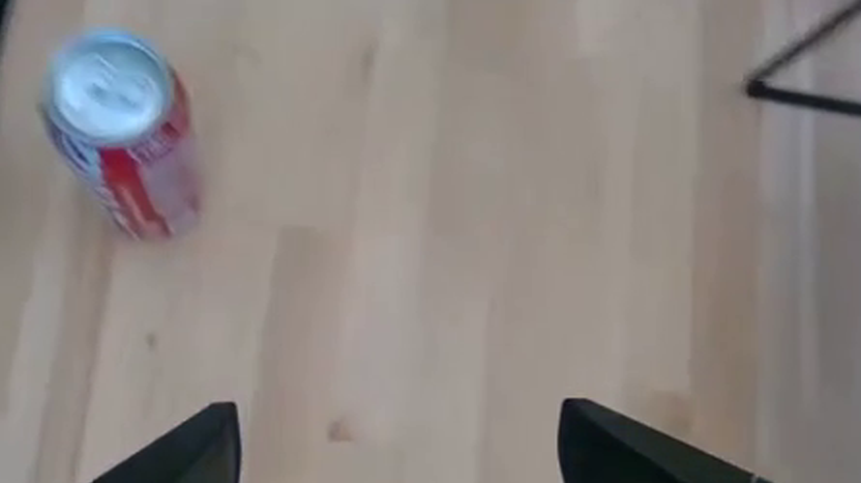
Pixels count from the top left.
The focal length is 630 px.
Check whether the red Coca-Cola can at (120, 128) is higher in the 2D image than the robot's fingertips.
Yes.
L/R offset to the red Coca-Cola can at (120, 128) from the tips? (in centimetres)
10.6 cm left.
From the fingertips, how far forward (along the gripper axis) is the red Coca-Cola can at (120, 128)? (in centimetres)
Around 19.0 cm forward.
